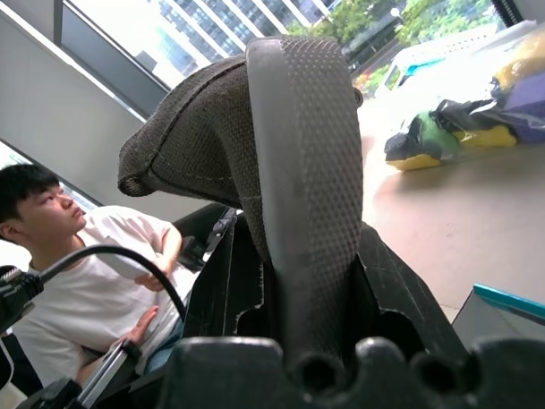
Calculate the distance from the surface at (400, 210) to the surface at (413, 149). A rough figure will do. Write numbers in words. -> eight centimetres
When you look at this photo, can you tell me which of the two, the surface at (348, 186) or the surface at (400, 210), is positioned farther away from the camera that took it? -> the surface at (400, 210)
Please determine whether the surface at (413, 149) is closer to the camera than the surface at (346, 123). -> no
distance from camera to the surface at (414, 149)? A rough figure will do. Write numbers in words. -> forty-five centimetres
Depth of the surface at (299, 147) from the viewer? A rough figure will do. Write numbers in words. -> six centimetres
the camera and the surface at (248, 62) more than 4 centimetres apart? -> yes
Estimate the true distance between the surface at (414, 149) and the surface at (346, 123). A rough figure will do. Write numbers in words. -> forty-two centimetres
